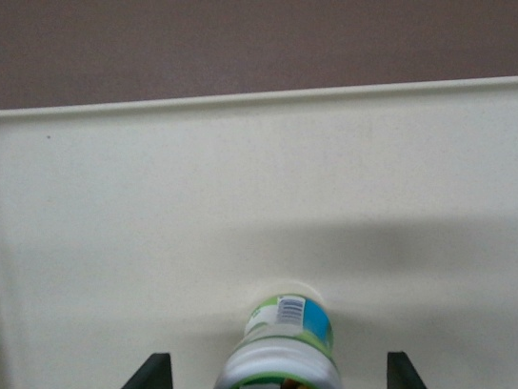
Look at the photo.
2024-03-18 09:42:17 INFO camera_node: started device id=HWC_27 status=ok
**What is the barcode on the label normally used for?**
A barcode is normally scanned to identify a product, such as at a checkout.

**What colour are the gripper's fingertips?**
The gripper's fingertips are black.

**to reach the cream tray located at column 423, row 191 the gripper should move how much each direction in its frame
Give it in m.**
0.076 m right; 0.068 m up; 0.061 m forward

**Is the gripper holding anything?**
It doesn't appear to be, as there are gaps between its fingers and the container.

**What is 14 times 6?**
84

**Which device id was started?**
HWC_27

